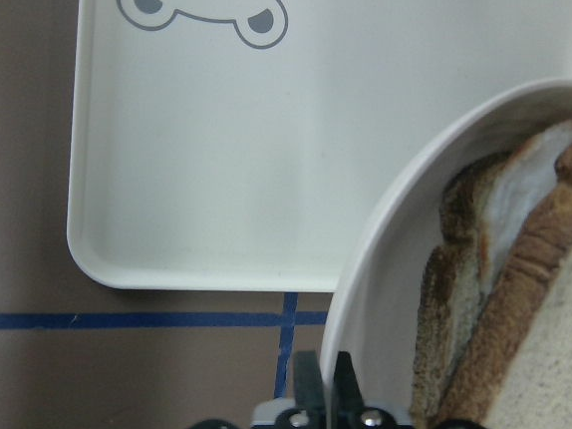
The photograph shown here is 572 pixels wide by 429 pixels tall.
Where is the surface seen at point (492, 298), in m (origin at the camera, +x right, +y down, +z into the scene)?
(0.083, 0.034, 0.184)

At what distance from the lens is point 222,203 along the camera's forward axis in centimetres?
30.4

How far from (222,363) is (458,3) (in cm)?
30.8

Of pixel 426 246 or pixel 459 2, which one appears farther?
pixel 459 2

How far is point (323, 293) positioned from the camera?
332mm

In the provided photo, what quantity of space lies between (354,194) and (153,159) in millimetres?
139

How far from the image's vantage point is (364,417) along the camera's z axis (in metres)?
0.113

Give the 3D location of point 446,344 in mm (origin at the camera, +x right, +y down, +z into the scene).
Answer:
(65, 53, 186)

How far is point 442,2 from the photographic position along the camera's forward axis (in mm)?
331

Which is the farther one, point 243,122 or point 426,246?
point 243,122

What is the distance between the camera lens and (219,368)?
31.9 cm

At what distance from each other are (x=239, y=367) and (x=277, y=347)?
0.030m

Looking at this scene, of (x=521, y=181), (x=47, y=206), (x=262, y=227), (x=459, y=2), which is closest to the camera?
(x=521, y=181)

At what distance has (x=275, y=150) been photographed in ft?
1.016

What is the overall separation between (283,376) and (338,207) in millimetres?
128

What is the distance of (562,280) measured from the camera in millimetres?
179

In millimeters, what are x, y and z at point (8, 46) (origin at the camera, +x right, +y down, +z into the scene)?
(-158, -96, 261)

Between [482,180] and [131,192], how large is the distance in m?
0.203

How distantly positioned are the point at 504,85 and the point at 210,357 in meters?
0.297

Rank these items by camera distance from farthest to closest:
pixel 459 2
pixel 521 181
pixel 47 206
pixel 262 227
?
pixel 459 2, pixel 262 227, pixel 47 206, pixel 521 181

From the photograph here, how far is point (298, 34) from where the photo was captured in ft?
1.000

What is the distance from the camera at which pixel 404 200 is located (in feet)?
0.598
